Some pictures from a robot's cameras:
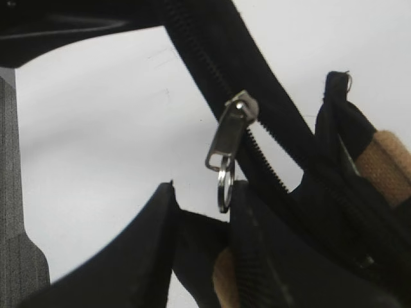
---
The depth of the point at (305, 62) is 38 cm.
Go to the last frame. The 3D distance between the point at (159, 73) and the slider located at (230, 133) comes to 35 cm.
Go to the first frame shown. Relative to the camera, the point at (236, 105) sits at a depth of 10 cm.
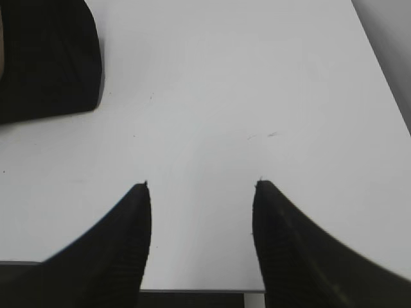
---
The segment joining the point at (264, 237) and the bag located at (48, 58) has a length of 34 cm.
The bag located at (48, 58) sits 35 cm from the camera.
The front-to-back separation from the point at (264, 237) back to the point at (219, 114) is 31 cm.
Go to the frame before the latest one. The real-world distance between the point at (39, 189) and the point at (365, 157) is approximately 38 cm.
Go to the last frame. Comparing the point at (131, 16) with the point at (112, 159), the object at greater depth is the point at (131, 16).
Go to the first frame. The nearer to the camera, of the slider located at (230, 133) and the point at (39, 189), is the slider located at (230, 133).
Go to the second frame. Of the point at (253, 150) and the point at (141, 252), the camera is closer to the point at (141, 252).
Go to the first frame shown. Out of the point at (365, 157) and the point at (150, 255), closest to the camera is the point at (150, 255).
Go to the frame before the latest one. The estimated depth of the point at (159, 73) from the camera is 44 cm.
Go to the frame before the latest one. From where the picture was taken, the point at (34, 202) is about 38 cm away.
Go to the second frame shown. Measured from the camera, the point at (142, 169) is 37 cm away.
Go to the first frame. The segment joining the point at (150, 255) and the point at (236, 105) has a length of 5 cm.
